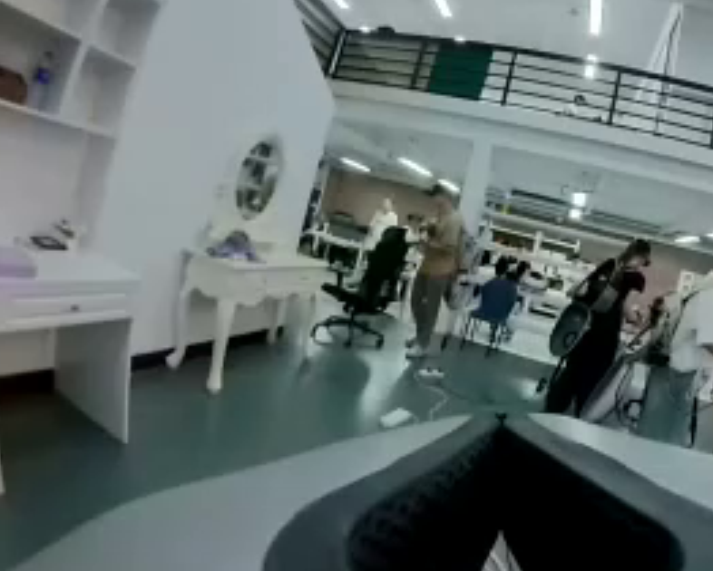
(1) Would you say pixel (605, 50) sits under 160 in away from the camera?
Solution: No.
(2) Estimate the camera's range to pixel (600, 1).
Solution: 4635 mm.
